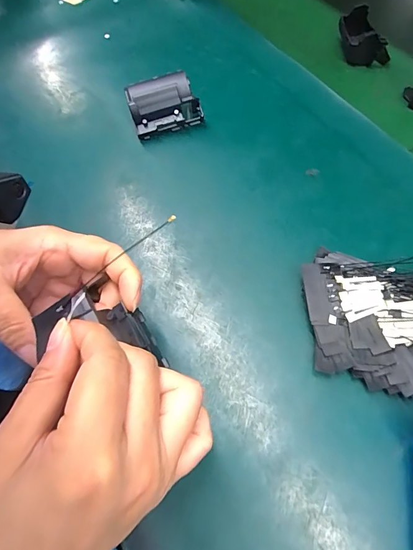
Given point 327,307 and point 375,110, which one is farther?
point 375,110

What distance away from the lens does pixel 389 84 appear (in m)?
0.390

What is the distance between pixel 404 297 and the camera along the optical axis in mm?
250

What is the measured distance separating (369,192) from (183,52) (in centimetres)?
28.6

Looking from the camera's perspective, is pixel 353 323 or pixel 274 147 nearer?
pixel 353 323

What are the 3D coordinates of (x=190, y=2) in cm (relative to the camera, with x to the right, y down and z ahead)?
(-2.2, -37.3, 44.6)

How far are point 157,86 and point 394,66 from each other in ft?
0.960

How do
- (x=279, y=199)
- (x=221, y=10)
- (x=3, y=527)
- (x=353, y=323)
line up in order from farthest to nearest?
(x=221, y=10) > (x=279, y=199) > (x=353, y=323) > (x=3, y=527)

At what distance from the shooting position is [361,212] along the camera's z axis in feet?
0.983

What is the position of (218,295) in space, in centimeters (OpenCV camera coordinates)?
(1.0, 1.5, 28.0)

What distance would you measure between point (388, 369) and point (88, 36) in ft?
1.663

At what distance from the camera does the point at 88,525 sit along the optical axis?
5.23 inches

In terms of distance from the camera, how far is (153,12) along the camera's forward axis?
44.1 cm

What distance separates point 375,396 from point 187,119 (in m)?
0.289

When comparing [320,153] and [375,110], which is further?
[375,110]

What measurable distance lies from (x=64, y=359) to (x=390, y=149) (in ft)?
1.082

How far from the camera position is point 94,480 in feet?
0.414

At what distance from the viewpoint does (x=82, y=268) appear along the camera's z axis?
217 millimetres

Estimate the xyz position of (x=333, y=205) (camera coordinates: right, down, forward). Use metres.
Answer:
(0.113, -0.062, 0.305)

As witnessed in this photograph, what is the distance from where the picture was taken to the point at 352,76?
1.298ft

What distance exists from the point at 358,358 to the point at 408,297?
0.057 m

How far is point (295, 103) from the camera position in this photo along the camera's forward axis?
363 mm

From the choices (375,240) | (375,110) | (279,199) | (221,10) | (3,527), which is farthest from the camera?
(221,10)
